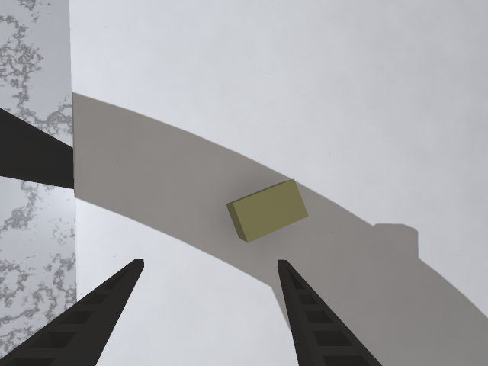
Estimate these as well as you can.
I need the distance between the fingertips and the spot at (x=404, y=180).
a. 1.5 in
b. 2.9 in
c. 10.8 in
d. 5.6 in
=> c
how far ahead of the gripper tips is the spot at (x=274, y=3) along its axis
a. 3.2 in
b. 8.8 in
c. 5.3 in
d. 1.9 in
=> b
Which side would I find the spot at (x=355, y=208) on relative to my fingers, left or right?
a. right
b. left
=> a
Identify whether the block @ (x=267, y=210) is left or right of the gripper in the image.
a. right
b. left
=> a
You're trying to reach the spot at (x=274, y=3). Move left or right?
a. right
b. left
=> a
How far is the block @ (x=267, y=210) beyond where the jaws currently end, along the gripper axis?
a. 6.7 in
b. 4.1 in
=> b
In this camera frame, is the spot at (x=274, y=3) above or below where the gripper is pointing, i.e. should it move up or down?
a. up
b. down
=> a
